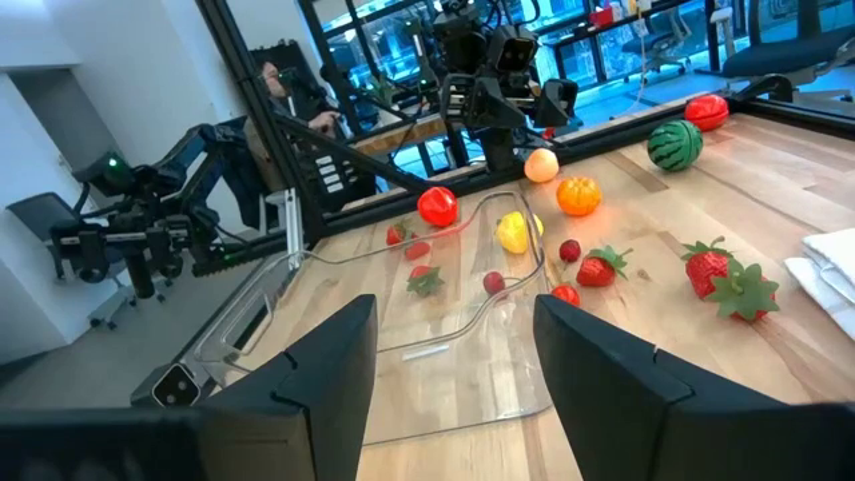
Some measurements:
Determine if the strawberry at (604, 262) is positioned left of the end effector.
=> Nope
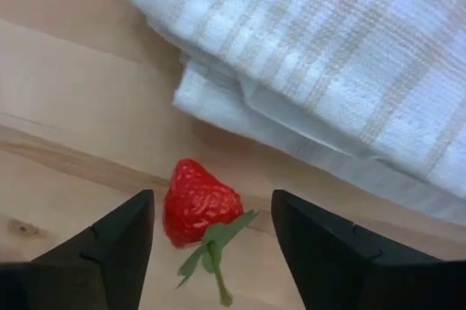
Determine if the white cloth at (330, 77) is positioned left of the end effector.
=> Nope
